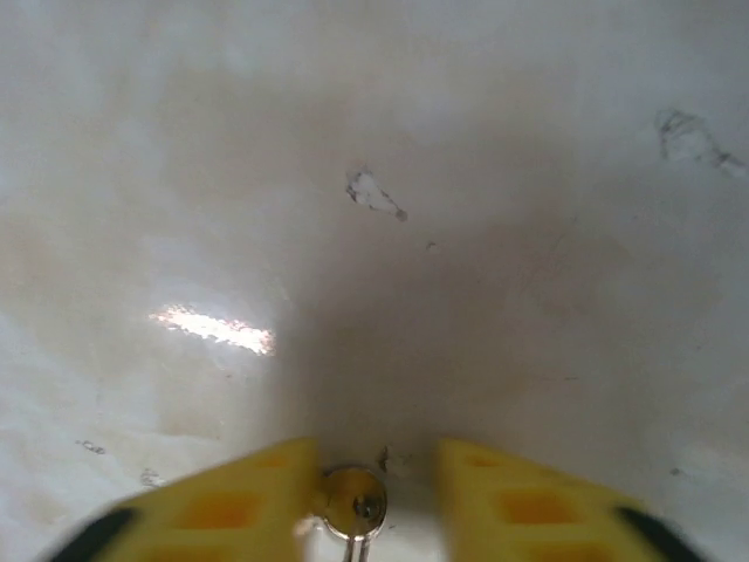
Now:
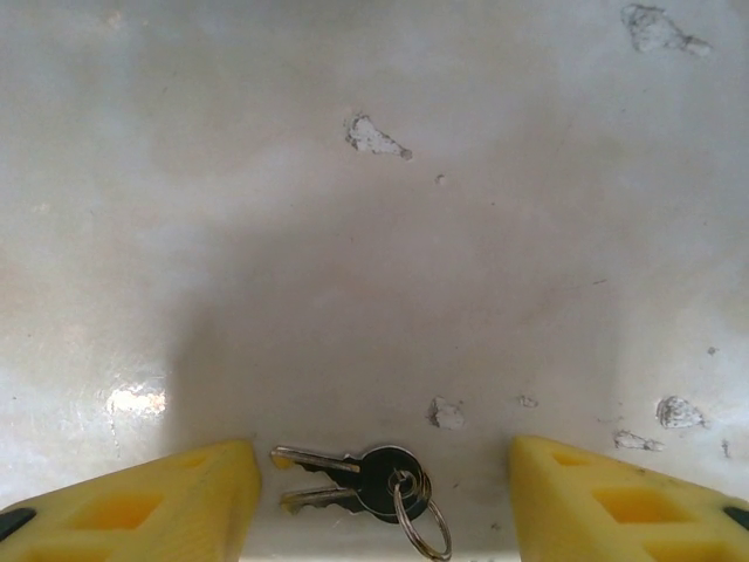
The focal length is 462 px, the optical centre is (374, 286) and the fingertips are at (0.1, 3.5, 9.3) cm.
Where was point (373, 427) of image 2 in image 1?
[327, 458]
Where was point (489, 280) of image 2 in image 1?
[462, 353]
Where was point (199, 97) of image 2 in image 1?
[217, 125]
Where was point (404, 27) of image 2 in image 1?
[422, 92]
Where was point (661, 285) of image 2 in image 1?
[637, 395]
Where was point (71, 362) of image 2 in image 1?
[74, 336]
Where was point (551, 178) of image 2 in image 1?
[544, 268]
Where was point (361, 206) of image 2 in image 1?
[350, 255]
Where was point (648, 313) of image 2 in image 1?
[617, 418]
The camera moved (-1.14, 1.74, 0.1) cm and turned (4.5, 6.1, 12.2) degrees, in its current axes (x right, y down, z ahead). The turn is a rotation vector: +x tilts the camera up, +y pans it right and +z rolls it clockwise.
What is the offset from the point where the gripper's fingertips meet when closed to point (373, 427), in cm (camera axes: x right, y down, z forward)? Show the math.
In image 1: (327, 458)
Lens distortion: small
Without the rotation = (327, 458) rotated by (-4.5, -6.1, -12.2) degrees = (318, 515)
Shift in y = 515 − 427 = 88 px
Pixels from centre = 515 − 286 = 229 px
Depth = (focal length × move down − pixels from centre × move ahead) / shift = (462 × 1.74 − 229 × 0.1) / 88 = (803.88 − 22.9) / 88 = 780.98 / 88 = 8.9 cm
Right of the camera = (x − centre x) × depth / focal length = (373 − 374) × 8.9 / 462 = 0.0 cm
Down from the camera = (y − centre y) × depth / focal length = (427 − 286) × 8.9 / 462 = 2.7 cm
From the fingertips = (right, down, depth) − fingertips = (0.0, 2.7, 8.9) − (0.1, 3.5, 9.3) = (-0.1, -0.8, -0.4) cm
Between the fingers? yes
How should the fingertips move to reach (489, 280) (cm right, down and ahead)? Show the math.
In image 1: (462, 353)
Lens distortion: small
Without the rotation = (462, 353) rotated by (-4.5, -6.1, -12.2) degrees = (429, 374)
Shift in y = 374 − 280 = 94 px
Pixels from centre = 374 − 286 = 88 px
Depth = (focal length × move down − pixels from centre × move ahead) / shift = (462 × 1.74 − 88 × 0.1) / 94 = (803.88 − 8.8) / 94 = 795.08 / 94 = 8.5 cm
Right of the camera = (x − centre x) × depth / focal length = (489 − 374) × 8.5 / 462 = 2.1 cm
Down from the camera = (y − centre y) × depth / focal length = (280 − 286) × 8.5 / 462 = -0.1 cm
From the fingertips = (right, down, depth) − fingertips = (2.1, -0.1, 8.5) − (0.1, 3.5, 9.3) = (2.0, -3.6, -0.8) cm
Between the fingers? no
